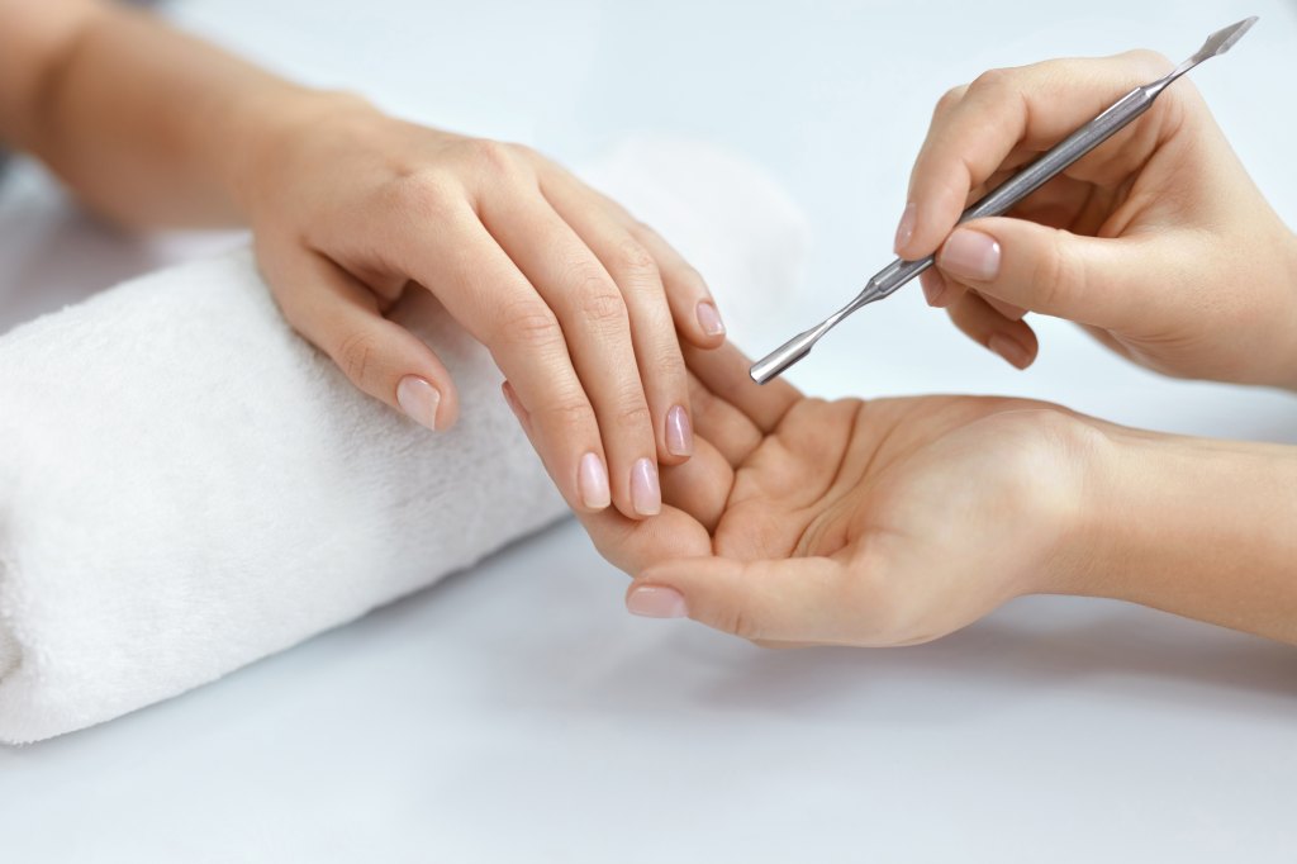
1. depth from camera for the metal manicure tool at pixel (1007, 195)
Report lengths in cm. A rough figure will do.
Maybe 39 centimetres.
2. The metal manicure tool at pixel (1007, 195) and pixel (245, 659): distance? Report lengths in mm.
184 millimetres
